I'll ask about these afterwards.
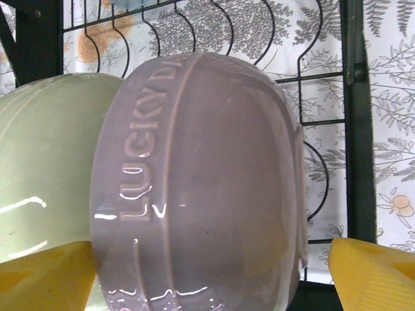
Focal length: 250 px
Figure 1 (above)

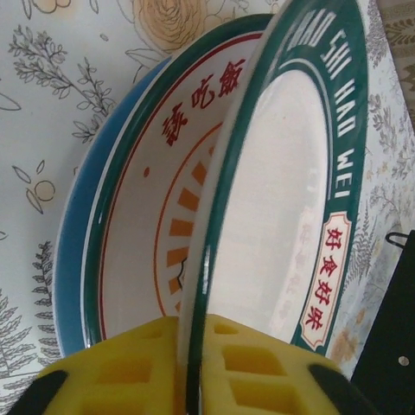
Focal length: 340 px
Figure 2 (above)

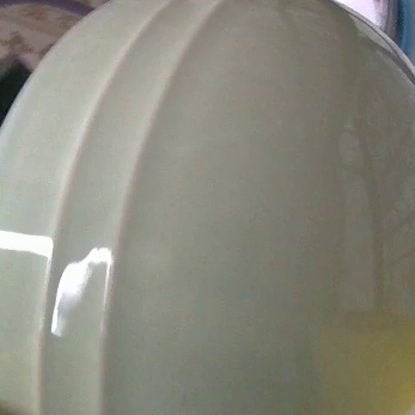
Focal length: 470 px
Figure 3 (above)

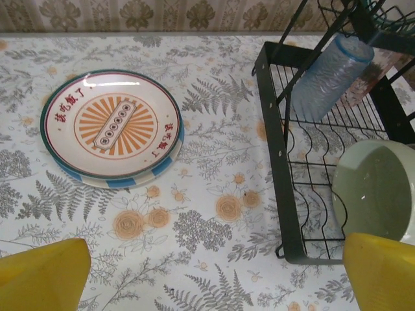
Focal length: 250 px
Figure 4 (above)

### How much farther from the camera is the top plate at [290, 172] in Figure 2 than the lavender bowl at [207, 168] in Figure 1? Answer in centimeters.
9.7 centimetres

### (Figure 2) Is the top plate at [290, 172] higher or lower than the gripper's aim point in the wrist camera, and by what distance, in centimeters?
Up: 1.3 centimetres

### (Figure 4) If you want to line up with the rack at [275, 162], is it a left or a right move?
Right

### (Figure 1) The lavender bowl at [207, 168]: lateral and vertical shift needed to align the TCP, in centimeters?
Left: 0.2 centimetres, up: 3.7 centimetres

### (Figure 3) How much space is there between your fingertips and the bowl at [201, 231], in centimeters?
3.8 centimetres

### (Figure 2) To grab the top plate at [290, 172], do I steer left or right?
Right

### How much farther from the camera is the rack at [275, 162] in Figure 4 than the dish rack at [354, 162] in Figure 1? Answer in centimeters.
19.4 centimetres

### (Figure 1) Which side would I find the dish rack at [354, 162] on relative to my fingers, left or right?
Right

